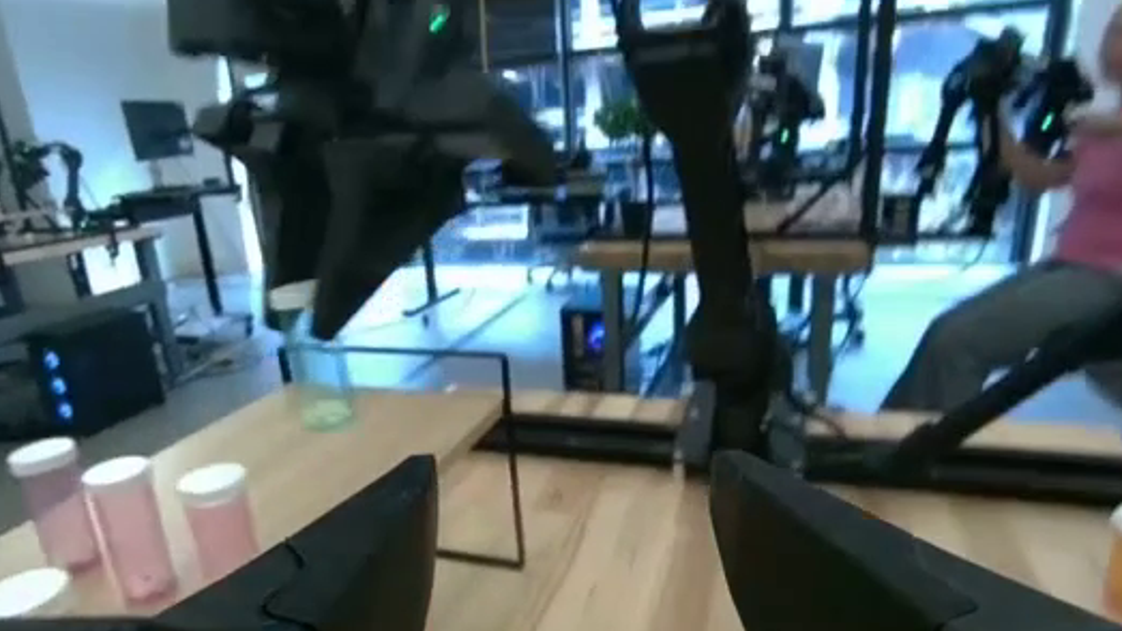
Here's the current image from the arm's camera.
how far away is the pink bottle @ column 119, row 481 from the white cap @ column 33, row 593
In inches, please. A rough figure will do. Answer in a sentence.
The real-world distance between the white cap @ column 33, row 593 and the pink bottle @ column 119, row 481 is approximately 3 in.

